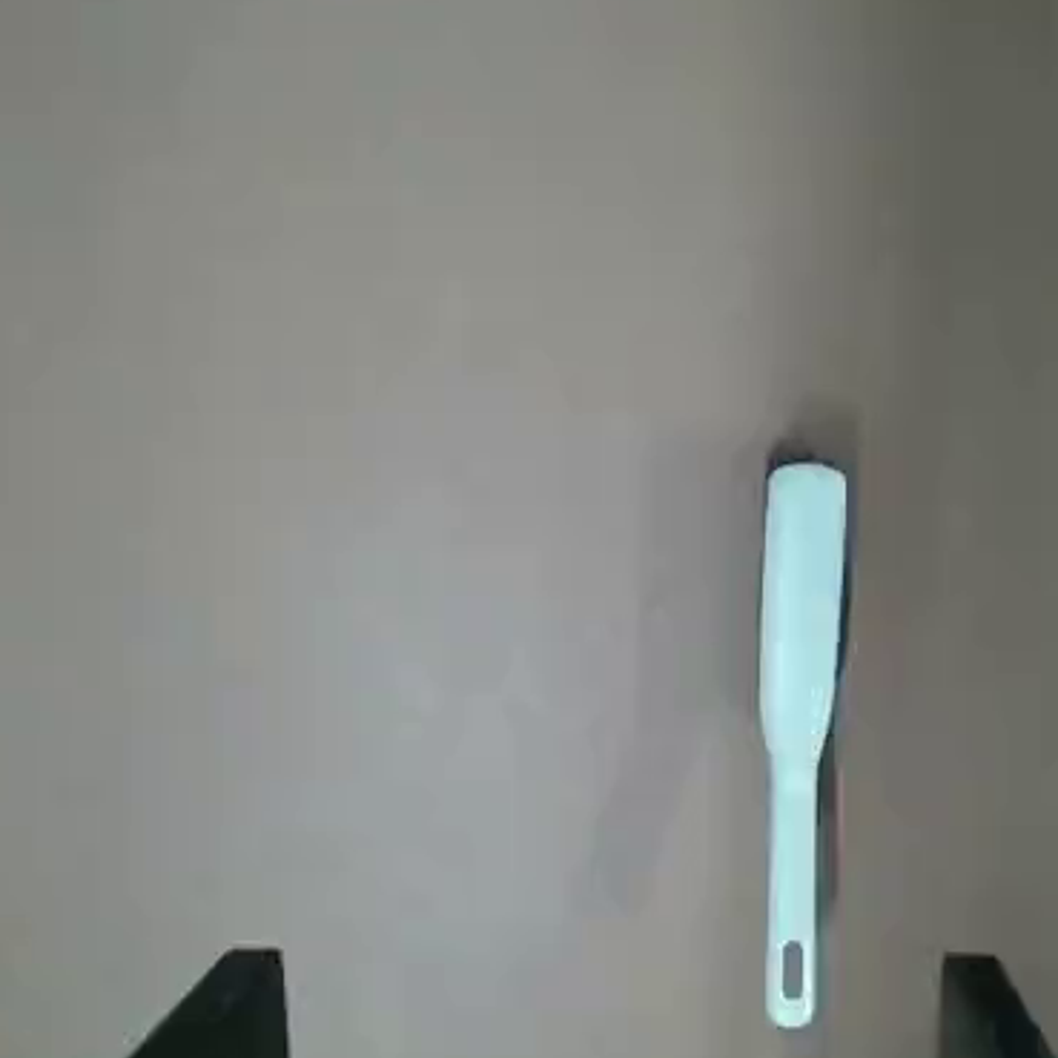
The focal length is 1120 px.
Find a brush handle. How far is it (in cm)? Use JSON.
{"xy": [792, 784], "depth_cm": 55.4}
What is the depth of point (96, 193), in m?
0.57
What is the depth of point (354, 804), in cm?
61.8
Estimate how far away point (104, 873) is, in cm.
62.3
